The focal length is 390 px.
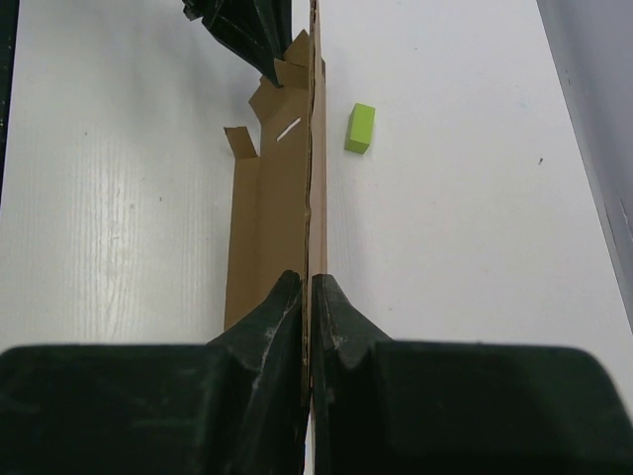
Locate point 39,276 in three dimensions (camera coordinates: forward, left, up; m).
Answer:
(0.356, 0.255, -0.039)

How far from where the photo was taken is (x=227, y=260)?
1.303 feet

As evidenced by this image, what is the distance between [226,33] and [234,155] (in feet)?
0.409

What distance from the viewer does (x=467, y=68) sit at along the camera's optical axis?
1.744 ft

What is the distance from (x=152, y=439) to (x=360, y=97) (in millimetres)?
495

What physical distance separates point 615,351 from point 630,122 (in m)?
0.304

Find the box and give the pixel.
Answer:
(276, 228)

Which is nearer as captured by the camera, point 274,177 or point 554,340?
point 274,177

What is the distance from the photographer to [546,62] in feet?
1.861

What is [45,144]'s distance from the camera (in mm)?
387

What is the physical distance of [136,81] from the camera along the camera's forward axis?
1.390 feet

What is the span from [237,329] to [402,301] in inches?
14.19

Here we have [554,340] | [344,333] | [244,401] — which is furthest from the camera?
[554,340]

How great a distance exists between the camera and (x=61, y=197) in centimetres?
37.8

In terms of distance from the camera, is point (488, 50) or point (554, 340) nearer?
point (554, 340)

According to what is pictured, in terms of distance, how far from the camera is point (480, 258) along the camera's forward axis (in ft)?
1.514

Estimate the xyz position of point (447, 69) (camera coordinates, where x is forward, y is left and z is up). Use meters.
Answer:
(0.523, -0.181, 0.223)

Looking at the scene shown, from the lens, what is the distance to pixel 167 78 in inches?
17.03
